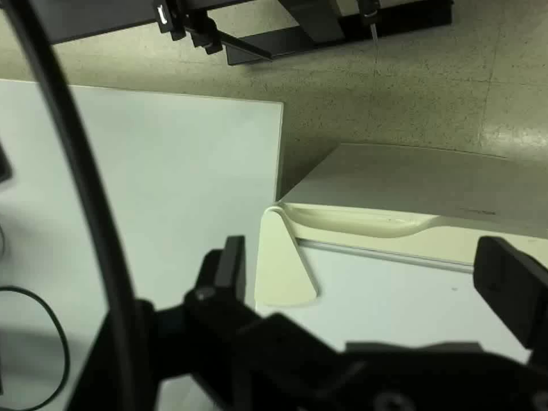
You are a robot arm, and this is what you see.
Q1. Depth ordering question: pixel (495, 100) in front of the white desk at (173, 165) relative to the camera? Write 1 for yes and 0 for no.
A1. 0

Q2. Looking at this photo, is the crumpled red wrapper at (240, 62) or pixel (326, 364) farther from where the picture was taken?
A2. not visible

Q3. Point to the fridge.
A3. (390, 302)

